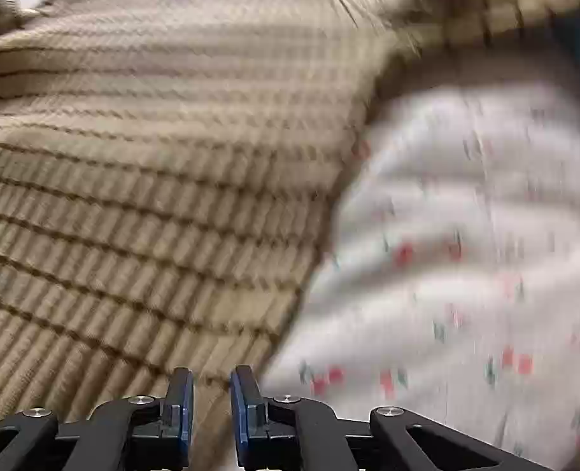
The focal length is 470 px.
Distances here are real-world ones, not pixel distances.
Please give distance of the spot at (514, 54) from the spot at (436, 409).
28.4 cm
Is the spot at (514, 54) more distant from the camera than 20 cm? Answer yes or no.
yes
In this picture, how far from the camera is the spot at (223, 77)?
33.1 cm
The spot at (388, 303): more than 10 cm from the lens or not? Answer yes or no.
yes
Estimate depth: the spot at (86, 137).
29.6 cm
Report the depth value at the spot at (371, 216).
24.9 cm
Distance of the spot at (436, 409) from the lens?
18.6 cm
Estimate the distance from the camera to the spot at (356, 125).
28.5 cm
